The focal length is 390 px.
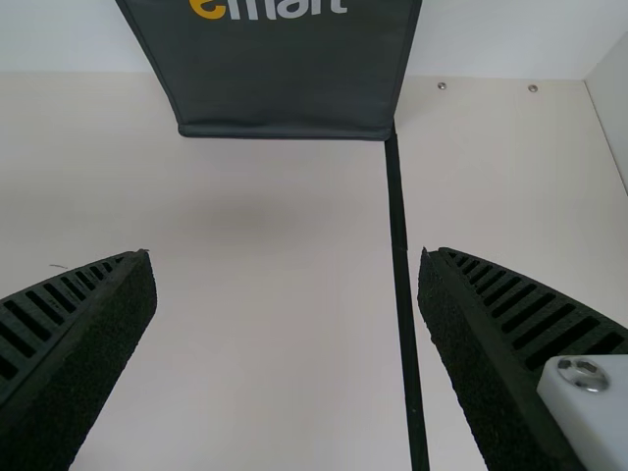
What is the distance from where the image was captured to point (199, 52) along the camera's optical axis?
41.2cm

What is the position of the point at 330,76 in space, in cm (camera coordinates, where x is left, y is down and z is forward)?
(-1.8, -18.2, 44.1)

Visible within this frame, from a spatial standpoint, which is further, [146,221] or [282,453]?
[146,221]

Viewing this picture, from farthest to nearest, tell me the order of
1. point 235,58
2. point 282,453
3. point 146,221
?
point 146,221, point 235,58, point 282,453

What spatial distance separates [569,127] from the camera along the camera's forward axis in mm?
549

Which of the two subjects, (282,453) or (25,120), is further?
(25,120)

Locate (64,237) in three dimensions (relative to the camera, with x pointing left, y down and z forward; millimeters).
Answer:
(304, 4, 464)

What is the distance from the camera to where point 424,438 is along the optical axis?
38.0 centimetres

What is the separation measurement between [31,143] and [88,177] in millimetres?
105

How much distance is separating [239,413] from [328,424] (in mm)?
90

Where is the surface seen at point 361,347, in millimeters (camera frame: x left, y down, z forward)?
(-51, 122, 417)

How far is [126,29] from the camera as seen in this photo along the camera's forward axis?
1.702 ft

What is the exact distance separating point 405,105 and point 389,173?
0.405 ft

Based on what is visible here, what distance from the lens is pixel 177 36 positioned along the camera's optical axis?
393 mm

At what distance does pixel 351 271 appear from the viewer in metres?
0.454

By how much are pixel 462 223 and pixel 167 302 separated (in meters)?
0.367

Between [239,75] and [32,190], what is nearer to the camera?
[239,75]

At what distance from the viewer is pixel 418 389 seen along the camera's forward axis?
1.310 ft

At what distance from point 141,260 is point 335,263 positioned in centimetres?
36.0

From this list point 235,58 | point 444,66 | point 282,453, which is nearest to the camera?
point 282,453

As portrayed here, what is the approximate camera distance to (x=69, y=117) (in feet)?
1.773

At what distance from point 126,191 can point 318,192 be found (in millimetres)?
247

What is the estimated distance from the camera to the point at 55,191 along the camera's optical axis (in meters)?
0.490
